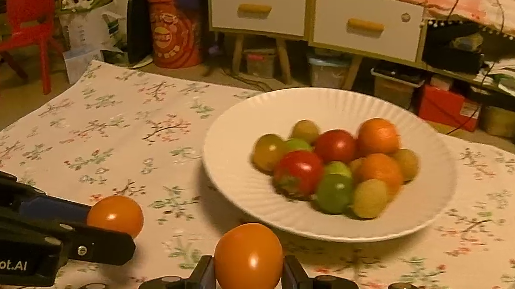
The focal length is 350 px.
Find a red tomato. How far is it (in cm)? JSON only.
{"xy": [298, 173], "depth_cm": 24.6}
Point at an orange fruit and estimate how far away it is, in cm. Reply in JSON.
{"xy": [378, 136], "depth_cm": 26.8}
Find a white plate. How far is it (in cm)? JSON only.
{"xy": [231, 138], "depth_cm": 29.4}
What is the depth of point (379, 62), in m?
1.098
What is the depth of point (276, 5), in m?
1.076
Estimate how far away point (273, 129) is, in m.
0.325
